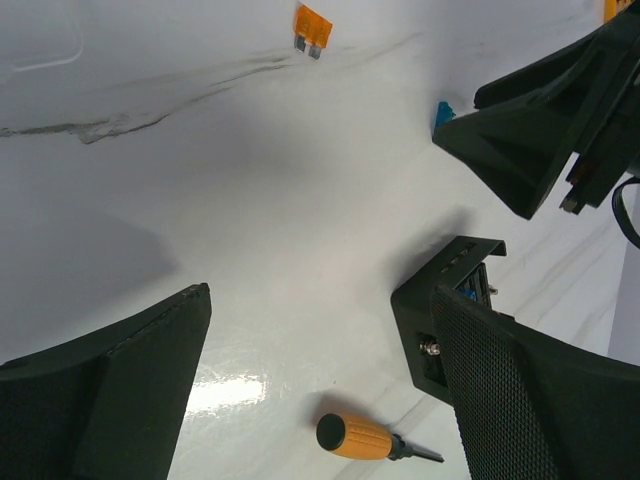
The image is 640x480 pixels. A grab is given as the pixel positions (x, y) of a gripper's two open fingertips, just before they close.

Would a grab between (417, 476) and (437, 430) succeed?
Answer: No

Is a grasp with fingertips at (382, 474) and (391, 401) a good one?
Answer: Yes

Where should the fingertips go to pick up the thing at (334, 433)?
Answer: [[375, 470], [398, 416]]

